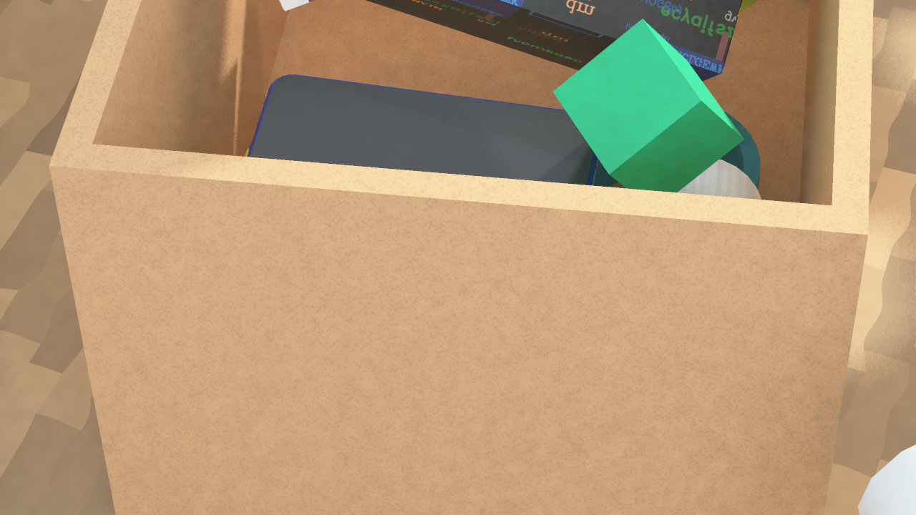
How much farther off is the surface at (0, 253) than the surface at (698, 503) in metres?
0.180 metres.

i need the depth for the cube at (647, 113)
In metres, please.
0.945 metres.

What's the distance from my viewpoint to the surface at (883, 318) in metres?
1.128 metres.

